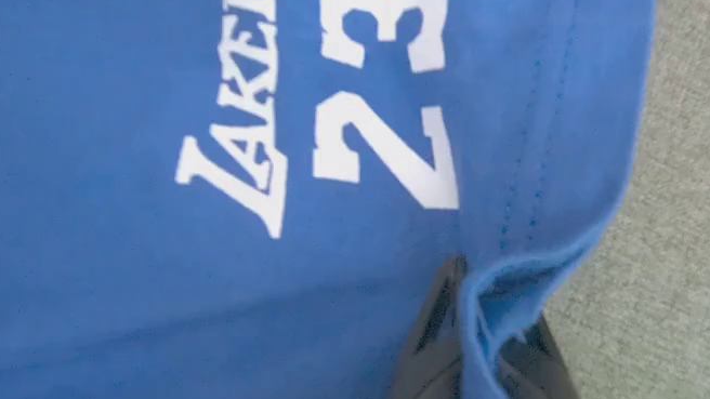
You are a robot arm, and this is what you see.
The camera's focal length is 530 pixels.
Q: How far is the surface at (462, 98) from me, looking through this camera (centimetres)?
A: The camera is separated from the surface at (462, 98) by 10.2 cm.
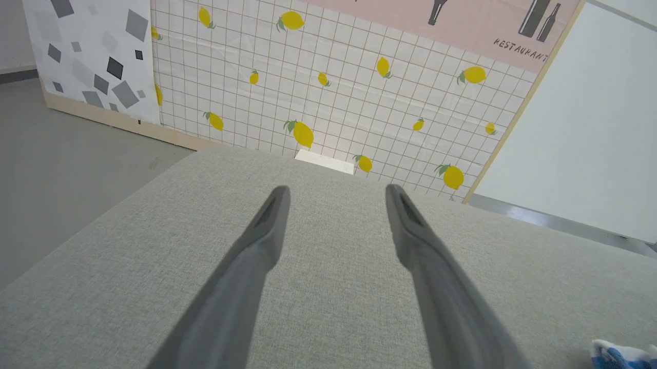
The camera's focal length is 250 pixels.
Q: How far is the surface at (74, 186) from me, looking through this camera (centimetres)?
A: The camera is separated from the surface at (74, 186) by 75.5 cm.
